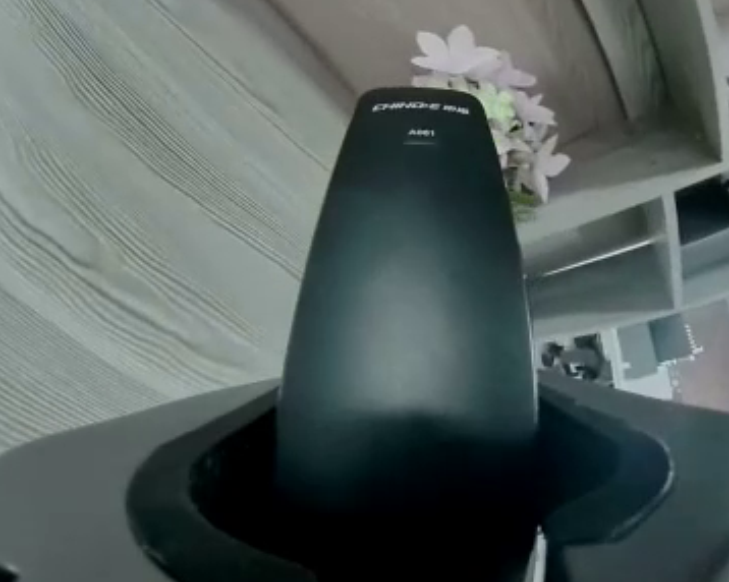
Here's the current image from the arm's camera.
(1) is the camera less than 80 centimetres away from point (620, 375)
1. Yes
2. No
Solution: 2
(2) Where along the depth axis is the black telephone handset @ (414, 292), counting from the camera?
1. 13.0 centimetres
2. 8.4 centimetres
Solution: 2
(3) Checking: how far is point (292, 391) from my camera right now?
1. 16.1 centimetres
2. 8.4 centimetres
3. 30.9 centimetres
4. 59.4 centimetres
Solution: 2
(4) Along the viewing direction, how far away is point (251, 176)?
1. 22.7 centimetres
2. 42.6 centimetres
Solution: 1
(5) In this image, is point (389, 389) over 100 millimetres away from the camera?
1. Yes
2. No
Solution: 2
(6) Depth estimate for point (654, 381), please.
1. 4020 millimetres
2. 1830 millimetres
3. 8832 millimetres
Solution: 2
